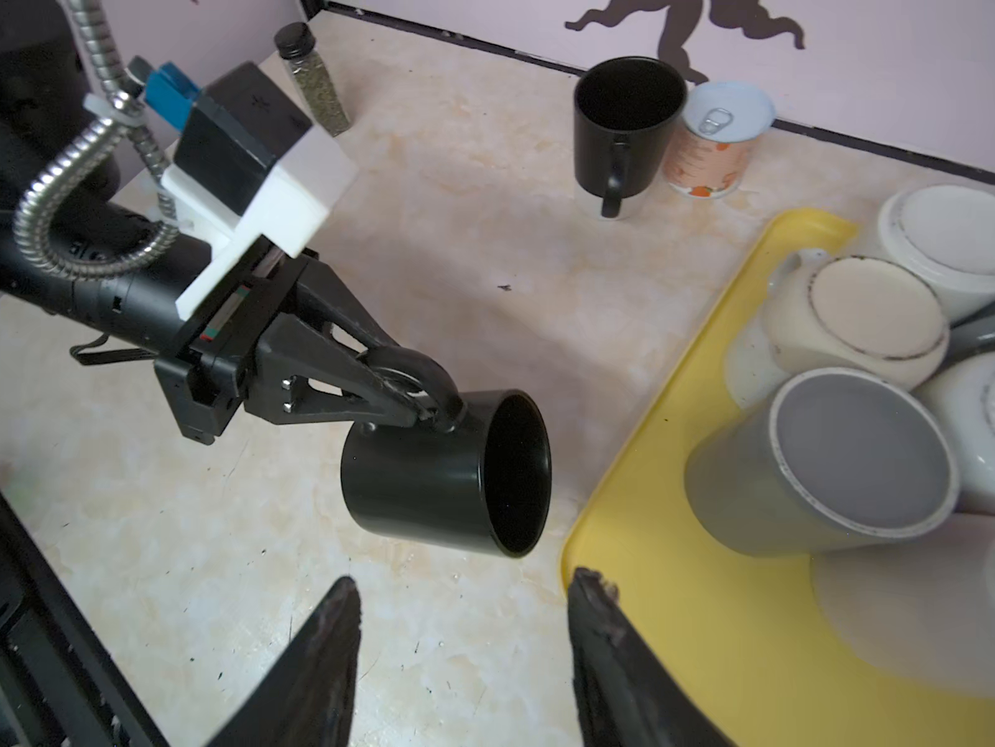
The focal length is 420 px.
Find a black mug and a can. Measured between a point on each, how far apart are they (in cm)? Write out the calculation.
Black mug: at (629, 94), depth: about 37.0 cm
Can: at (729, 112), depth: about 36.7 cm
Gap in the image plane: about 8.8 cm
Depth gap = 37.0 - 36.7 = 0.3 cm
Total distance = sqrt(gap in the image plane^2 + depth gap^2) = sqrt(8.8^2 + 0.3^2) = 8.8 cm
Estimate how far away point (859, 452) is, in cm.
19.2
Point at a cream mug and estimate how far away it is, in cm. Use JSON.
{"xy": [853, 312], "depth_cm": 23.9}
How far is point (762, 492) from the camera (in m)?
0.211
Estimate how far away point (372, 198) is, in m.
0.478
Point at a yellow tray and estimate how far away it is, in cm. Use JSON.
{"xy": [729, 620], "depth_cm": 26.4}
